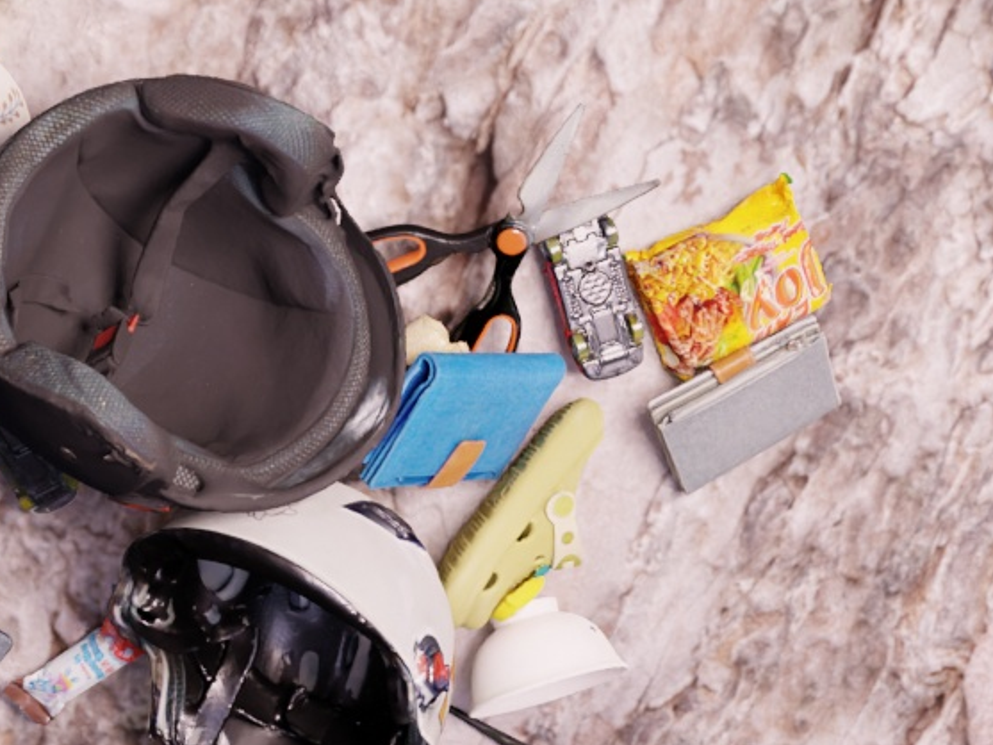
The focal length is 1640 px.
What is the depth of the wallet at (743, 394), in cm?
114.4
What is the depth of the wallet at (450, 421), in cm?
107.7
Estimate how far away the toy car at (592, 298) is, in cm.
110.3
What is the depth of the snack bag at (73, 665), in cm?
113.7
